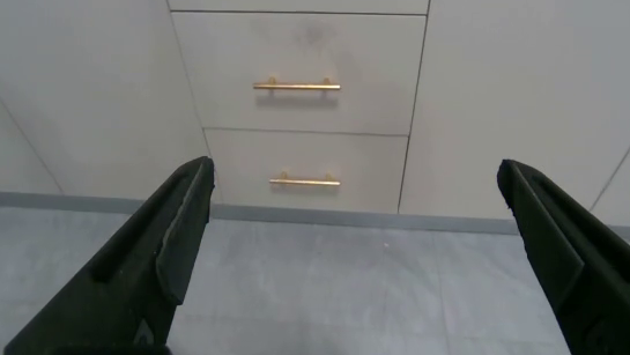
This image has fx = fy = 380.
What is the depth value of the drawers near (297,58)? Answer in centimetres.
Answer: The depth is 67.1 centimetres.
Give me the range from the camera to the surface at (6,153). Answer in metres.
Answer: 0.952 metres, roughly.
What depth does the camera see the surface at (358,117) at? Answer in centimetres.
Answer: Roughly 74.7 centimetres from the viewpoint.
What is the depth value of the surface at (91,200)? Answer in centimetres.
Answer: Around 105.1 centimetres.
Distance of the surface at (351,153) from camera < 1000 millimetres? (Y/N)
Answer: Y
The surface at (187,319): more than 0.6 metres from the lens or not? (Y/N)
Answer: Y
